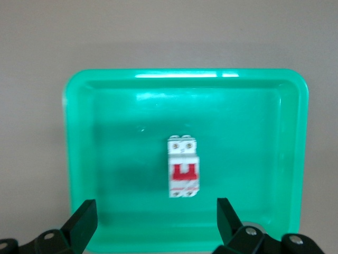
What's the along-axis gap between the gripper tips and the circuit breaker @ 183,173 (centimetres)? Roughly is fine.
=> Around 8 cm to go.
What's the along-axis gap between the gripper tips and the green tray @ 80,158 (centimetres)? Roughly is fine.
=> Around 13 cm to go.
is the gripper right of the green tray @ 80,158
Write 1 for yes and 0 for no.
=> 1
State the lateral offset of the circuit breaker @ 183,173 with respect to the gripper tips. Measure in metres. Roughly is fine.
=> Maybe 0.03 m to the right.
